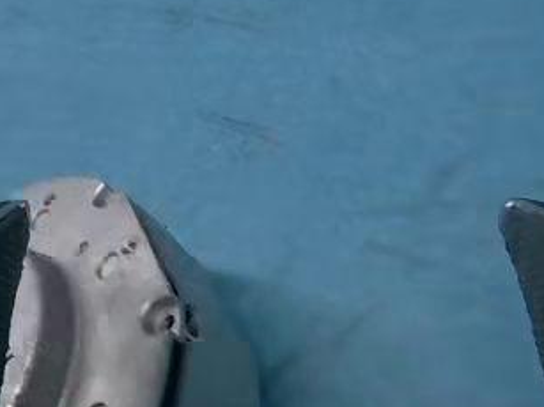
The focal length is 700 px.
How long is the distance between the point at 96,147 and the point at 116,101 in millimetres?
18

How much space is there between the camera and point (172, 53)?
0.731 feet

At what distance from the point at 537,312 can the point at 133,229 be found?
70mm

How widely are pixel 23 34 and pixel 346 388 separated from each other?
19.9cm

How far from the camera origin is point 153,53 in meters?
0.227

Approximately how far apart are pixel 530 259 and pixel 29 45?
0.221 metres

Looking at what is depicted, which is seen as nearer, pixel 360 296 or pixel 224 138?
pixel 360 296

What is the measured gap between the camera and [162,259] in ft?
0.415

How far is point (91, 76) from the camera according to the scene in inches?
9.17

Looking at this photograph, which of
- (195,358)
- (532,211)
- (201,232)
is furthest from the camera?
(201,232)

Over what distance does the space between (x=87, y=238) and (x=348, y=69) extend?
3.62 inches

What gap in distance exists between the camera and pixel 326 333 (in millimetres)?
152

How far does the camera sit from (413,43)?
0.190 meters

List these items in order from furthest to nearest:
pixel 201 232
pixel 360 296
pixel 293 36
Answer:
pixel 293 36 > pixel 201 232 > pixel 360 296

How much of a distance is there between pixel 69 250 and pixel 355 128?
0.081 meters

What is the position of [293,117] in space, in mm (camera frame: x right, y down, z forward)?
(5, -23, 190)

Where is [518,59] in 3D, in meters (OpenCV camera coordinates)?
(0.059, -0.035, 0.175)

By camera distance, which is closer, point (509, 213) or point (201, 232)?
point (509, 213)

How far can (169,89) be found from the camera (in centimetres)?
21.4

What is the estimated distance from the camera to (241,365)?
0.138 meters

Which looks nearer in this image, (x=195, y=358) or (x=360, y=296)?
(x=195, y=358)

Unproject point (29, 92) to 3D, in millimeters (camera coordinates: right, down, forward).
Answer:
(-88, -40, 243)

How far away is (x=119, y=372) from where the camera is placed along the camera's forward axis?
4.51 inches
